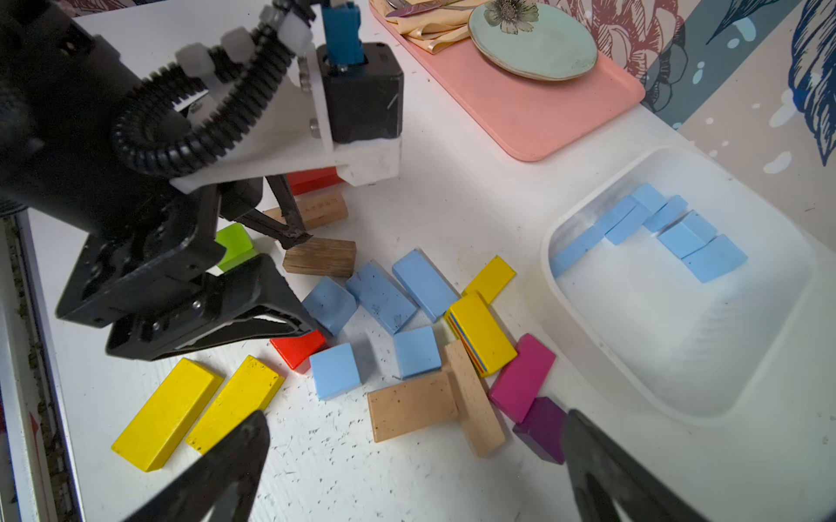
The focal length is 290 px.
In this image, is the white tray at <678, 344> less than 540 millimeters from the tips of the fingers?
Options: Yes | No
Yes
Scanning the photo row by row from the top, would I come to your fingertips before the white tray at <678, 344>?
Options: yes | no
no
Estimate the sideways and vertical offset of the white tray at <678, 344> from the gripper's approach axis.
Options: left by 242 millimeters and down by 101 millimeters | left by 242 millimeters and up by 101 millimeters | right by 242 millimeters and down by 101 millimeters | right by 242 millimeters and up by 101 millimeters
right by 242 millimeters and down by 101 millimeters
